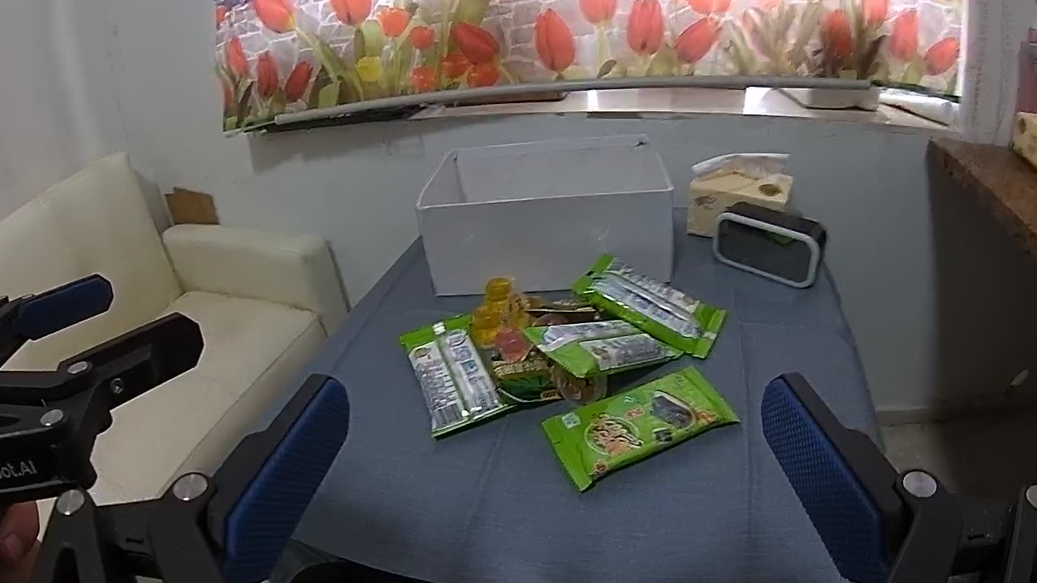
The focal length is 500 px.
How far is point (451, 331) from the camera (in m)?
0.507
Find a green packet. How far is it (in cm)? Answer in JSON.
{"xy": [598, 438], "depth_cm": 36.7}
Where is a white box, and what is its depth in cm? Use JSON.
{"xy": [529, 214], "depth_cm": 53.7}
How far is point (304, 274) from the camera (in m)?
1.005
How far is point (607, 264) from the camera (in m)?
0.543
